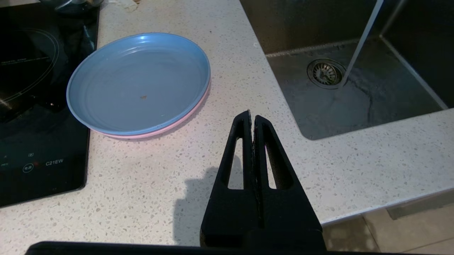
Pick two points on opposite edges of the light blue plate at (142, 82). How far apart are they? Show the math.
Actual span: about 19.0 cm
Endpoints: (67, 102), (209, 66)
Span in the image = sqrt((209 - 67)^2 + (102 - 66)^2) = 146 px
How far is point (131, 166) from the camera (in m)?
0.288
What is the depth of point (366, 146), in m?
0.300
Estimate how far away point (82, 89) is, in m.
0.317
